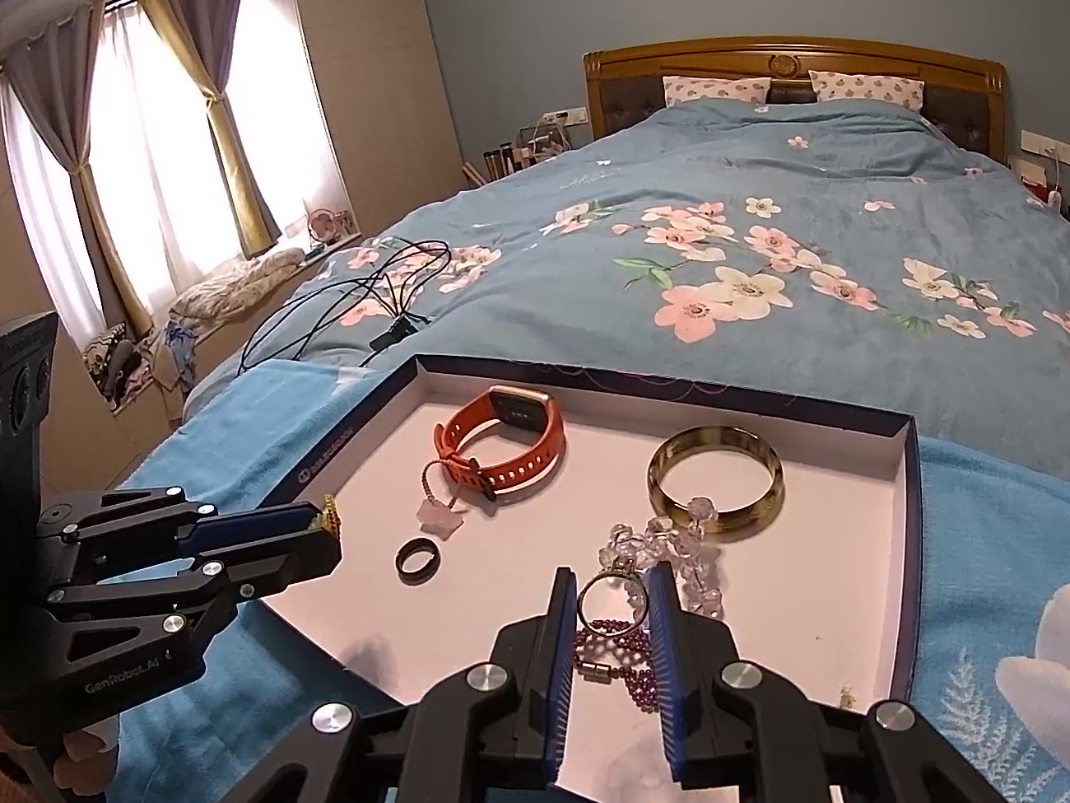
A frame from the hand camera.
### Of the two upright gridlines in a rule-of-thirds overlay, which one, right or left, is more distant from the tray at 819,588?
left

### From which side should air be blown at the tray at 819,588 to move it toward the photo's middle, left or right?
right

